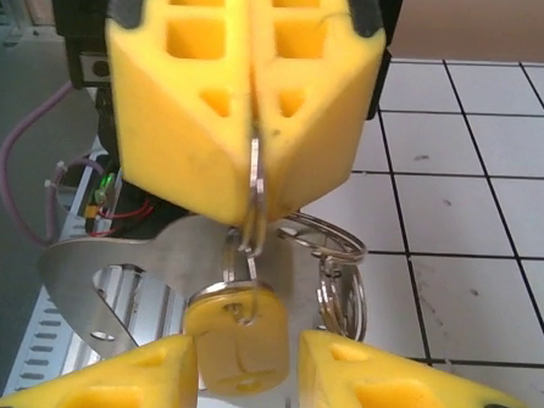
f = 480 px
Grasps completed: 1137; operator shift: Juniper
**Question:** Can you tell me the distance from the gripper's fingers to the spot located at (239, 328)? Answer in centimeters. Tell me briefly.
**Answer:** About 1 cm from the spot located at (239, 328).

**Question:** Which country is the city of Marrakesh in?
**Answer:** Morocco

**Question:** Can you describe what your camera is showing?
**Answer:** Yellow gripper fingers are holding a bunch of metal rings with a yellow key or tag hanging from it, above a metal plate and a tiled surface.

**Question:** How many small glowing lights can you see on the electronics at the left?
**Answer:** One green light

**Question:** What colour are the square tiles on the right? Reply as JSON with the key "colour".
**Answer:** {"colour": "white"}

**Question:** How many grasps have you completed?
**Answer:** 1137 grasps

